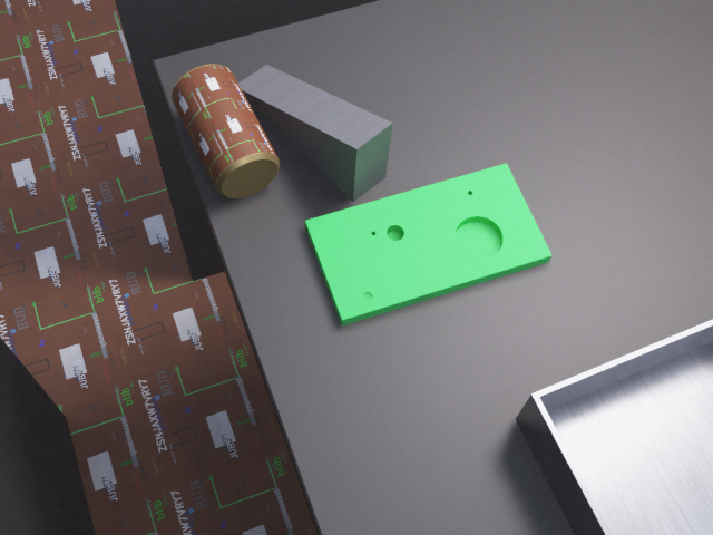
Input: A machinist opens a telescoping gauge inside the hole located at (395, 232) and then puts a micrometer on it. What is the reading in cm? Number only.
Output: 1.7
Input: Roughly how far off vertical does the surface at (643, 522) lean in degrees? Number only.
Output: 90
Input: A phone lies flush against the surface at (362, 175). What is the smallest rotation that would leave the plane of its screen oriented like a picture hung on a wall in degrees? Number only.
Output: 0
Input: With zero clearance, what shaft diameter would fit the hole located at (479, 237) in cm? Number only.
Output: 4.6
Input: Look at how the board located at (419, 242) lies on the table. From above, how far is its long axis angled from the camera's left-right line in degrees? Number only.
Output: 19
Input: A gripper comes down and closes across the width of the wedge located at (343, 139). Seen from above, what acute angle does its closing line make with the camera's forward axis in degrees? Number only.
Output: 48
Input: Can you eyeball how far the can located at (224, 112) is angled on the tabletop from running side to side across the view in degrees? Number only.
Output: 64
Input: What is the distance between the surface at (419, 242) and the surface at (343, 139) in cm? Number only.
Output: 12.2
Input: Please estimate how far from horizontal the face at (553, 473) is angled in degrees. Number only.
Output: 90
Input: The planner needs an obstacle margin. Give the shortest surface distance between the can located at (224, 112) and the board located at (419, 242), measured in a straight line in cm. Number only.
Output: 5.4
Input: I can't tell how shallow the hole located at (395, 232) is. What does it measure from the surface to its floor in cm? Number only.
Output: 1.3
